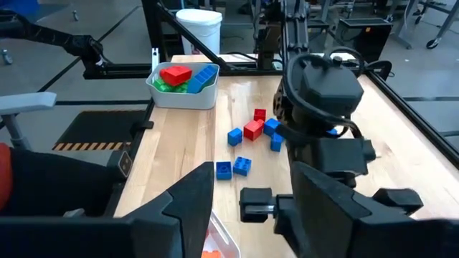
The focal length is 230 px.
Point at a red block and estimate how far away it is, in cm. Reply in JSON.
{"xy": [176, 74], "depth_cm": 65.3}
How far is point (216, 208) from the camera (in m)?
0.439
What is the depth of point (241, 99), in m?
0.714
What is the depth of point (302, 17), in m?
0.406
